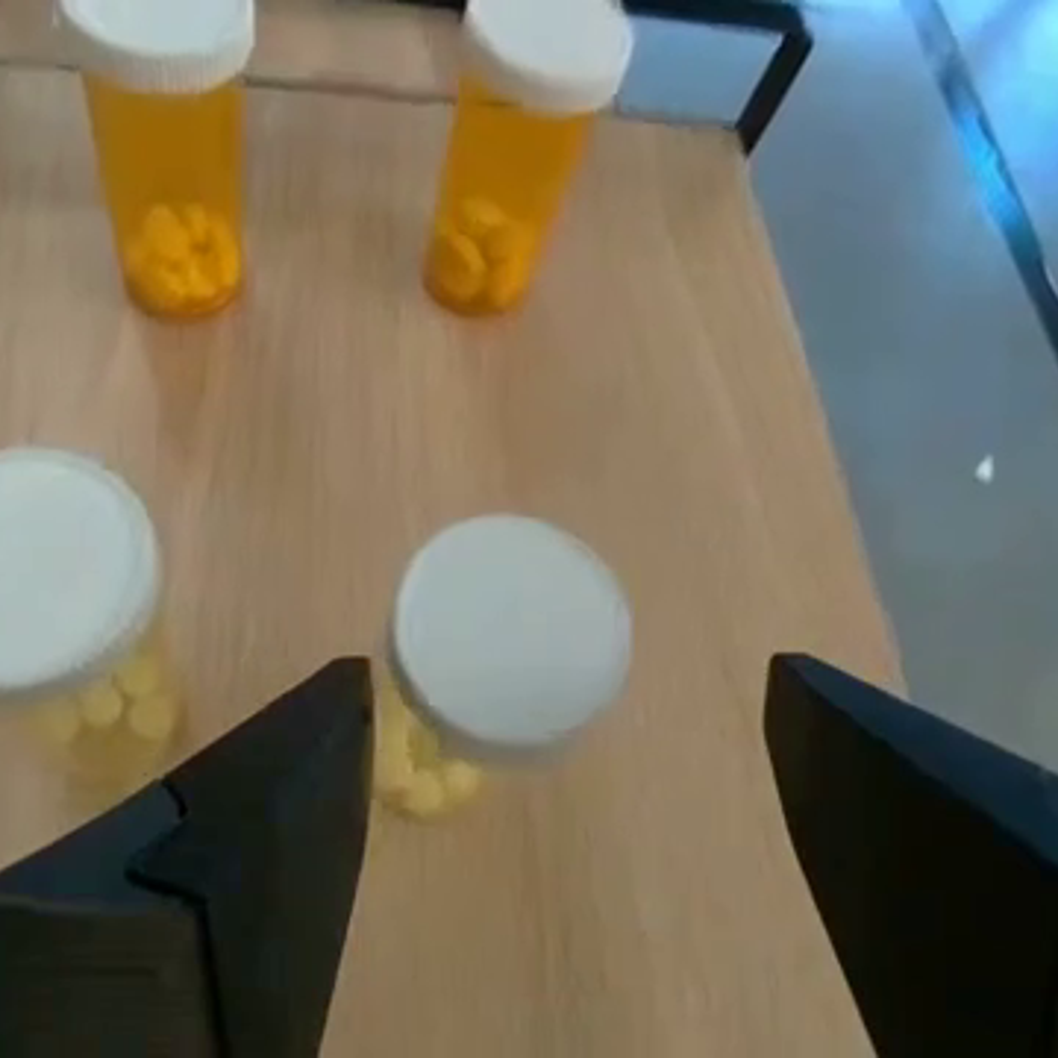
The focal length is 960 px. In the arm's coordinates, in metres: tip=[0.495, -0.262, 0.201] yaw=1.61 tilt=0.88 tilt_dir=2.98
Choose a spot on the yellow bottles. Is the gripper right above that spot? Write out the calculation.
Yellow bottles: pixel (512, 662)
Spot straight below the gripper: (588, 692)
Error right in the image ≈ -0.012 m
Error up in the image ≈ -0.001 m
Image right, in the arm's axes = (cos(yaw), sin(yaw)) = (cos(1.61), sin(1.61)) = (-0.039, 0.999)
Image up, in the arm's axes = (-sin(yaw), cos(yaw)) = (-0.999, -0.039)
Move = error right × image right + error up × image up = -0.012 × (-0.039, 0.999) + (-0.001) × (-0.999, -0.039) = (0.001, -0.012) m
Target = tip + move = (0.495, -0.262) + (0.001, -0.012) = (0.496, -0.274) m
Length of the move = √(0.001² + (-0.012)²) = 0.012 m
Lined up (within 0.02 m)? 0.012 < 0.02, so yes
